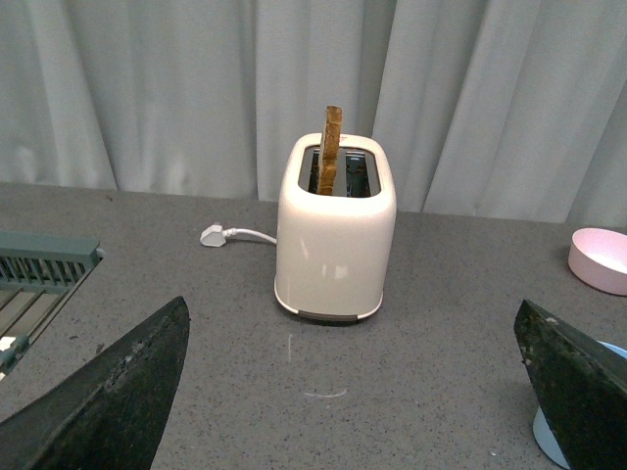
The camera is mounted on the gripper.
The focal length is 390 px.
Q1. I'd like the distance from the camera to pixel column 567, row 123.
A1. 62.4 centimeters

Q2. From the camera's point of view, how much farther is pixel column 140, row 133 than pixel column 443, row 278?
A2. 12.7 centimeters

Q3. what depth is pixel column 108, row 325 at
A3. 46.7 centimeters

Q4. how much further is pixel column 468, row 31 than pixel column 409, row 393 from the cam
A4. 16.1 centimeters

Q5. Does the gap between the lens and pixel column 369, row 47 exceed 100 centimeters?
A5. no

